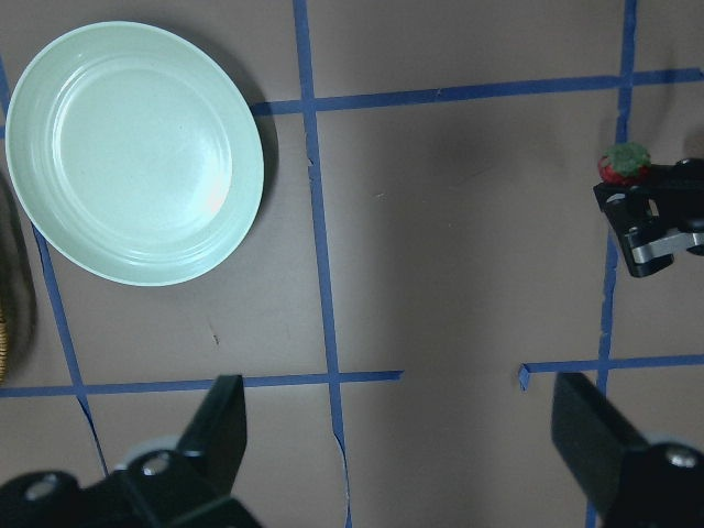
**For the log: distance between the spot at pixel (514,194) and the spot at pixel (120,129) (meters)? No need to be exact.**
Around 0.31 meters

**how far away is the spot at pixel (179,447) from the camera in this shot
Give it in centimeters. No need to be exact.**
Around 11 centimeters

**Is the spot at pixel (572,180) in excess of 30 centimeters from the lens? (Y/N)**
Y

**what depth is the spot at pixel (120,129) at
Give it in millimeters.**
Around 397 millimeters

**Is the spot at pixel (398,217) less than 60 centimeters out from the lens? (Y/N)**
Y

